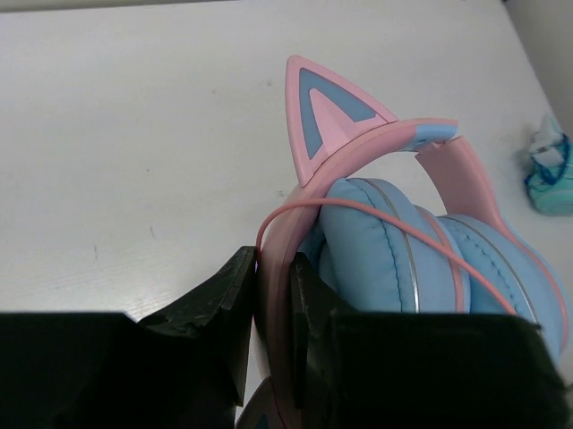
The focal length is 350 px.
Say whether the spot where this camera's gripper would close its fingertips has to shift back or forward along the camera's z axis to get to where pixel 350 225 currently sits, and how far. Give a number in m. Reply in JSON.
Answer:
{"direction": "back", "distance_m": 0.033}

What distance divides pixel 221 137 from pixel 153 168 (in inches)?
3.82

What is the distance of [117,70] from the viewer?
45.2cm

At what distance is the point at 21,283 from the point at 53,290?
31mm

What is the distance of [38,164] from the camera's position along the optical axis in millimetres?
402

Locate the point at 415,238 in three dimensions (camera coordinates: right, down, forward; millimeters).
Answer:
(43, 7, 116)

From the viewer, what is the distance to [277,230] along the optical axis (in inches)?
5.03

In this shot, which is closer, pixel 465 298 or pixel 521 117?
pixel 465 298

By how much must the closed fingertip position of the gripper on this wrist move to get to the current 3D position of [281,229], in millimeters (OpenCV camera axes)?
(4, -13, -23)

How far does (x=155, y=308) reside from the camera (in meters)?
0.401

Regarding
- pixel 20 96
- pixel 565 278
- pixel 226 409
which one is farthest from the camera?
pixel 565 278

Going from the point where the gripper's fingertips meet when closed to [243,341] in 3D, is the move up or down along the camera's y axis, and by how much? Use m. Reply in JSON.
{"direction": "down", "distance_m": 0.019}

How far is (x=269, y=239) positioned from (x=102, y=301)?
0.337 metres

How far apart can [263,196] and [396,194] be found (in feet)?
1.138

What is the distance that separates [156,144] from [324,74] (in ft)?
1.160

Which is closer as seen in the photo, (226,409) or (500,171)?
(226,409)

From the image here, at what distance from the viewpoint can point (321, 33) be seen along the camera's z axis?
21.69 inches

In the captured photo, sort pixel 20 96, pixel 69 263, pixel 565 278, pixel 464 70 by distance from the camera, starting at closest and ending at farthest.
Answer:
pixel 69 263 < pixel 20 96 < pixel 565 278 < pixel 464 70

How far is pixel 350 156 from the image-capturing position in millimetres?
133

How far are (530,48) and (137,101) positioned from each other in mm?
755

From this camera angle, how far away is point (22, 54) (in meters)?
0.425

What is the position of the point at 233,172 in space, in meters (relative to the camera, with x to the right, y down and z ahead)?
(-0.070, -0.060, 0.462)

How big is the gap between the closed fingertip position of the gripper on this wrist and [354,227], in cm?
4.6

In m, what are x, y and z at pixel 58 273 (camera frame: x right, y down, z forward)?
(-0.251, 0.062, 0.383)

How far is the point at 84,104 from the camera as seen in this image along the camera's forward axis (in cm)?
43.1

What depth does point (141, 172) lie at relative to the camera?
0.431 m

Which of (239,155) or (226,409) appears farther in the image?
(239,155)
